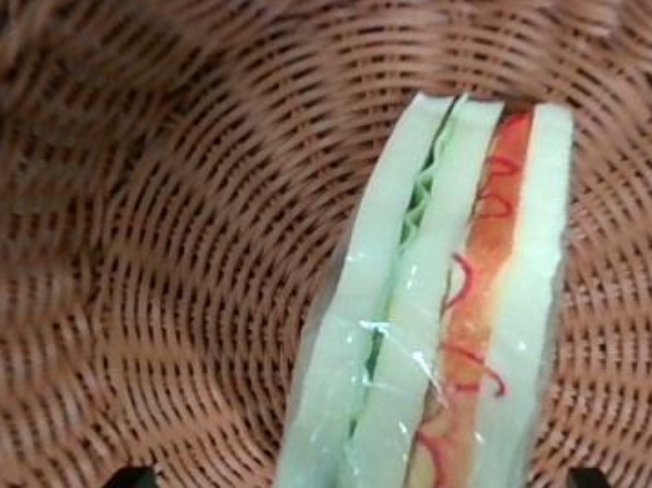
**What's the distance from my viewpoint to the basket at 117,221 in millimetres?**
Approx. 247 mm

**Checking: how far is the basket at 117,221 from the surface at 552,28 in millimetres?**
Approx. 153 mm

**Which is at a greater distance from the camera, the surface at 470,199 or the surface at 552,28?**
The surface at 552,28

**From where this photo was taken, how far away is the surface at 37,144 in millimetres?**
Approx. 222 mm

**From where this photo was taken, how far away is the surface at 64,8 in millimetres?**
Approx. 199 mm

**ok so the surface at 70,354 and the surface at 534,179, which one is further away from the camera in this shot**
The surface at 70,354

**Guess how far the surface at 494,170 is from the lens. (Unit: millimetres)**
Approx. 181 mm

